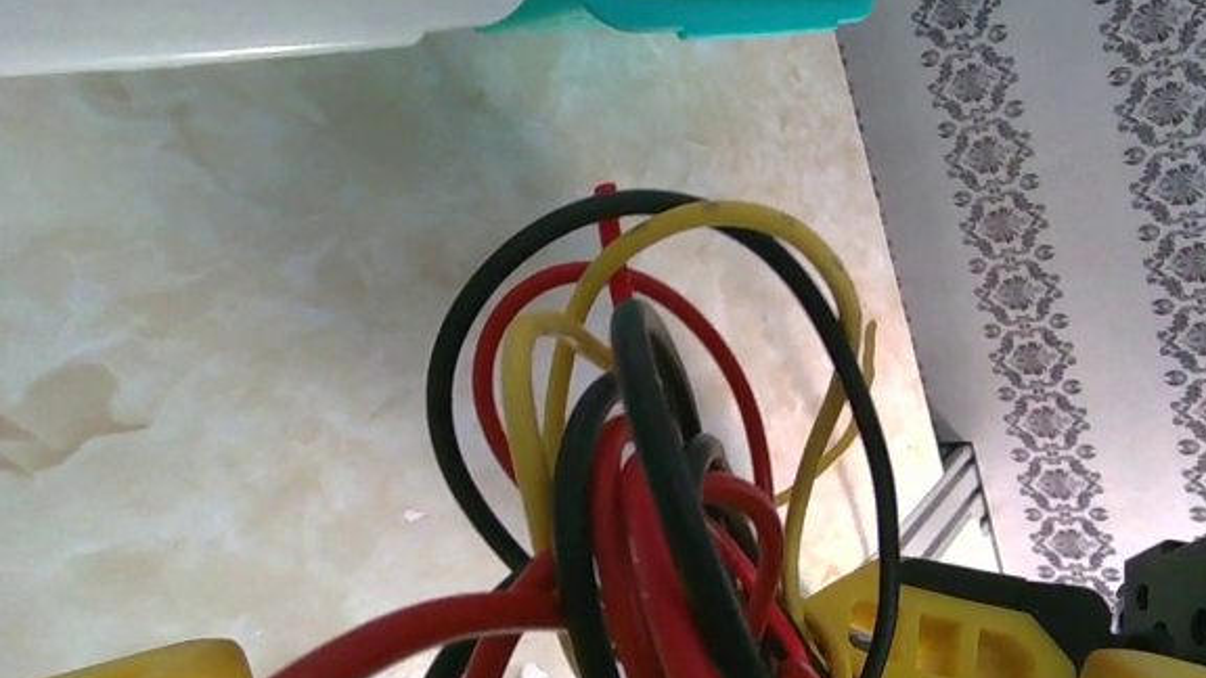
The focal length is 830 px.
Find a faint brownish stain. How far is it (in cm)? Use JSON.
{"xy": [63, 411], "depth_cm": 25.3}
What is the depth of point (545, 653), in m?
0.38
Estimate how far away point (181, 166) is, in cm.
28.5
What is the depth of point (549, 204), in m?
0.41
